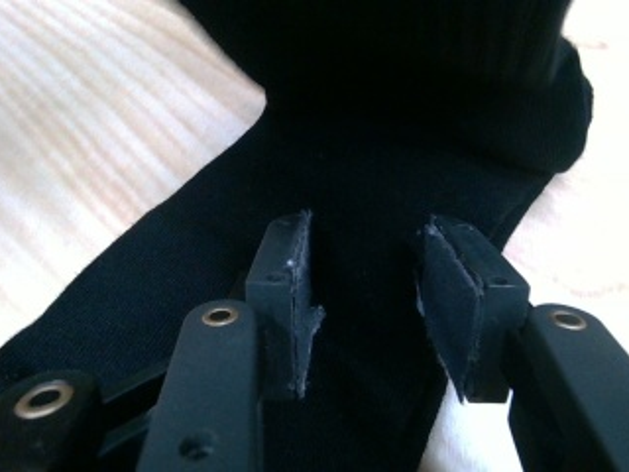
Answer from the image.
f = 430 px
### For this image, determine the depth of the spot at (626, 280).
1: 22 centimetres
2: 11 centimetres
2

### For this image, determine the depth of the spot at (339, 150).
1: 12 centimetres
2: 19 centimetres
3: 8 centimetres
1

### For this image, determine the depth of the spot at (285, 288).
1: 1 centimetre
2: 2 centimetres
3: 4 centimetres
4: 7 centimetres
4

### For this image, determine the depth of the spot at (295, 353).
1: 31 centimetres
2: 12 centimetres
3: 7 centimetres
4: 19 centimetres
3

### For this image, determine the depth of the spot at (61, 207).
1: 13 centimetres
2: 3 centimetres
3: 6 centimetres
1

